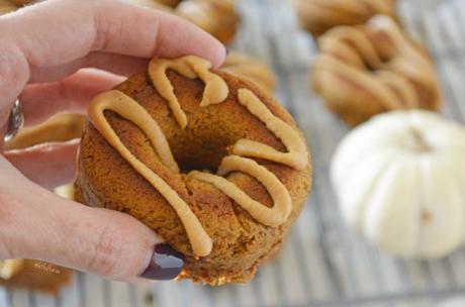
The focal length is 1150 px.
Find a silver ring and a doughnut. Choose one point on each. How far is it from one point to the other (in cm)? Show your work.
Silver ring: pixel (14, 121), depth ≈ 38.9 cm
Doughnut: pixel (196, 165), depth ≈ 36.3 cm
Offset in the image plane ≈ 6.4 cm
Depth offset = 38.9 - 36.3 = 2.6 cm
Total distance = sqrt(offset in the image plane^2 + depth offset^2) = sqrt(6.4^2 + 2.6^2) = 6.9 cm
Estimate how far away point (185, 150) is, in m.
0.359
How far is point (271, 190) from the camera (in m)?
0.334
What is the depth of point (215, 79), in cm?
35.3
